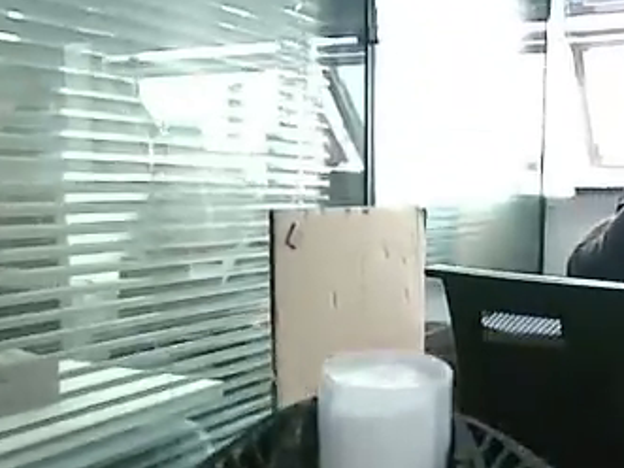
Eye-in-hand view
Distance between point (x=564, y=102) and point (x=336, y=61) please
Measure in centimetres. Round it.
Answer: 107cm.
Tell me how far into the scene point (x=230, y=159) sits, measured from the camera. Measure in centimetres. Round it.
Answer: 126cm.
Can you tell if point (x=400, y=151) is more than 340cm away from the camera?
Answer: Nope.
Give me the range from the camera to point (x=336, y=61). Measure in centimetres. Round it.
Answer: 145cm.
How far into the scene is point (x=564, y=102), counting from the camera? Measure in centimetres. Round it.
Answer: 230cm.
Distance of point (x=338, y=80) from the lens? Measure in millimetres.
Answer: 1451mm.
